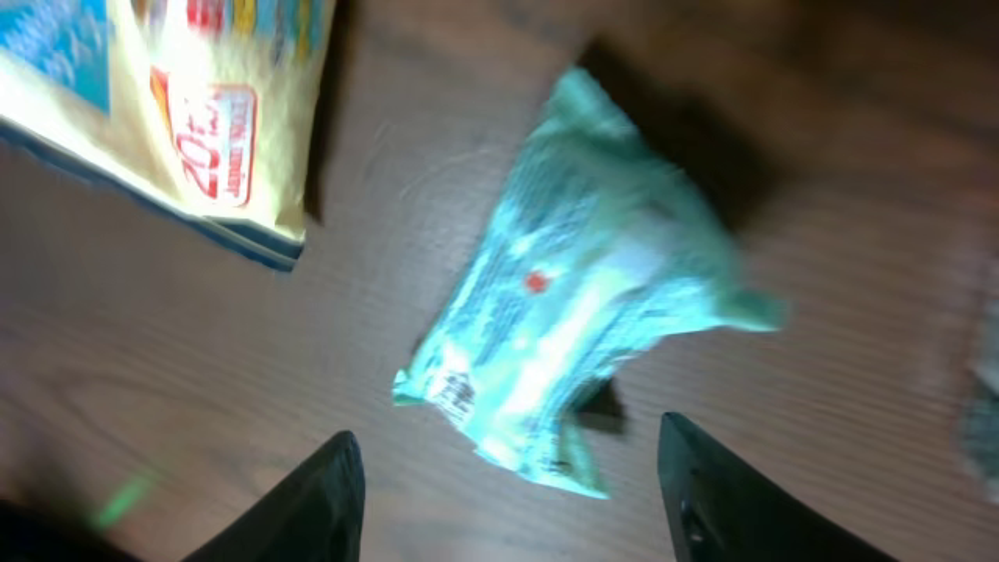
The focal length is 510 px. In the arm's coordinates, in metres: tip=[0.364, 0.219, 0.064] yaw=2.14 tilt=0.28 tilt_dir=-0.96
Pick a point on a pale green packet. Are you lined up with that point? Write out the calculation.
Pale green packet: at (601, 273)
Going straight down, the gripper lands at: (541, 341)
Offset right in the image ≈ 0.014 m
Offset up in the image ≈ 0.022 m
Image right, in the arm's axes = (cos(yaw), sin(yaw)) = (cos(2.14), sin(2.14)) = (-0.539, 0.842)
Image up, in the arm's axes = (-sin(yaw), cos(yaw)) = (-0.842, -0.539)
Move = offset right · image right + offset up · image up = 0.014 · (-0.539, 0.842) + 0.022 · (-0.842, -0.539) = (-0.026, 0.000) m
Target = tip + move = (0.364, 0.219) + (-0.026, 0.000) = (0.338, 0.219) m
Distance to move = √((-0.026)² + 0.000²) = 0.026 m
Lined up (within 0.02 m)? 0.026 ≥ 0.02, so no
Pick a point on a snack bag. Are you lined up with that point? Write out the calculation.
Snack bag: at (161, 88)
Going straight down, the gripper lands at: (541, 341)
Offset right in the image ≈ -0.091 m
Offset up in the image ≈ 0.062 m
Image right, in the arm's axes = (cos(yaw), sin(yaw)) = (cos(2.14), sin(2.14)) = (-0.539, 0.842)
Image up, in the arm's axes = (-sin(yaw), cos(yaw)) = (-0.842, -0.539)
Move = offset right · image right + offset up · image up = -0.091 · (-0.539, 0.842) + 0.062 · (-0.842, -0.539) = (-0.003, -0.110) m
Target = tip + move = (0.364, 0.219) + (-0.003, -0.110) = (0.361, 0.109) m
Distance to move = √((-0.003)² + (-0.110)²) = 0.110 m
Lined up (within 0.02 m)? 0.110 ≥ 0.02, so no
